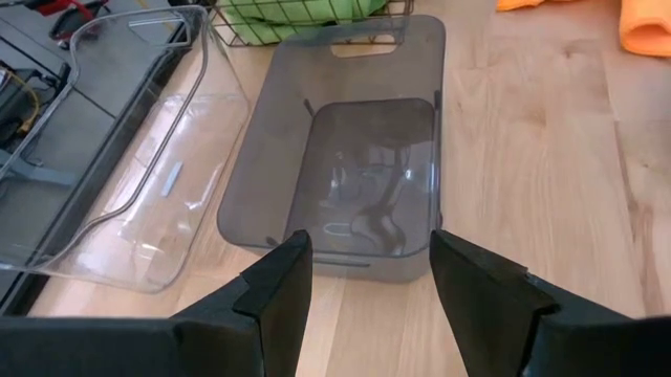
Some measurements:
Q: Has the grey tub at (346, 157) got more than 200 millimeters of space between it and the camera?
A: Yes.
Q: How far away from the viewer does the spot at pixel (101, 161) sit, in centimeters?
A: Roughly 38.2 centimeters.
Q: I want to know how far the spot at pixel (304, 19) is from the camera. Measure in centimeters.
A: Roughly 37.3 centimeters.
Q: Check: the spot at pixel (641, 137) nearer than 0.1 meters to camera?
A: No.
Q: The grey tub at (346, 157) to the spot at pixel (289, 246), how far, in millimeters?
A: Roughly 231 millimeters.
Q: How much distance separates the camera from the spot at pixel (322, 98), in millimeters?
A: Roughly 345 millimeters.
